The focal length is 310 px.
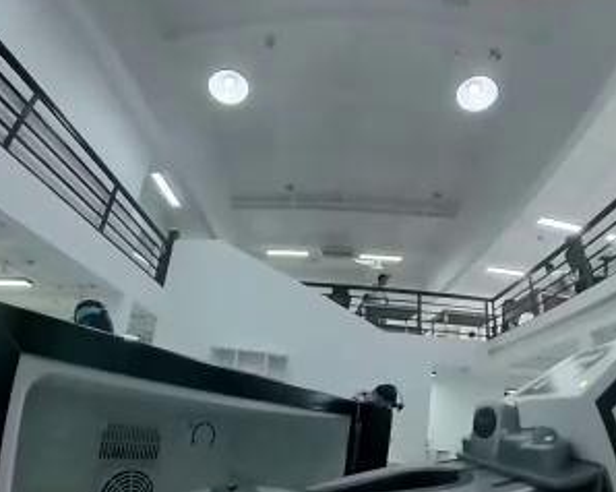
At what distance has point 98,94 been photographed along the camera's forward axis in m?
3.472

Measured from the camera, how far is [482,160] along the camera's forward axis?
19.354 feet

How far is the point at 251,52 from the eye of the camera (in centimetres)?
452.5

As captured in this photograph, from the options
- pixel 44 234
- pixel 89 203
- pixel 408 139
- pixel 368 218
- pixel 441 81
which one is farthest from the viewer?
pixel 368 218

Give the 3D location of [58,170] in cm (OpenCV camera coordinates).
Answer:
(-259.1, -99.1, 276.7)

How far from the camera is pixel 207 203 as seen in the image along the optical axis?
6675 millimetres

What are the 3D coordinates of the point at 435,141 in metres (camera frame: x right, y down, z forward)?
(2.290, -1.912, 5.760)

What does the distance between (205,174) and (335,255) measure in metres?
4.419

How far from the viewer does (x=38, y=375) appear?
0.108m

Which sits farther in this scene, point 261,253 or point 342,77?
point 261,253

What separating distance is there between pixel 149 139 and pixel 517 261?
8950 mm

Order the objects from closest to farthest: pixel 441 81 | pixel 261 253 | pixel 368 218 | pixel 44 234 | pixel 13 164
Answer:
pixel 13 164, pixel 44 234, pixel 441 81, pixel 368 218, pixel 261 253

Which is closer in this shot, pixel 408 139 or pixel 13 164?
pixel 13 164

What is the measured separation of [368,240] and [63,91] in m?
7.274

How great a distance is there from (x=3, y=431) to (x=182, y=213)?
710.3 cm

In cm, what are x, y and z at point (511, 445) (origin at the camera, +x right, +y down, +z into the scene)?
(11.9, 9.9, 14.0)

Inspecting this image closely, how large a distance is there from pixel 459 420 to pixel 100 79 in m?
7.824

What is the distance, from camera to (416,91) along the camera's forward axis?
5.018m

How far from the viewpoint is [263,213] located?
25.754 feet

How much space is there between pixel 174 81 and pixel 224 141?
1542mm

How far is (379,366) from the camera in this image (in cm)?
397.2

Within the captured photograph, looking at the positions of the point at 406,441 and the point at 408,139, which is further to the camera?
the point at 408,139

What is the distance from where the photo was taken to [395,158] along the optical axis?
6189 mm
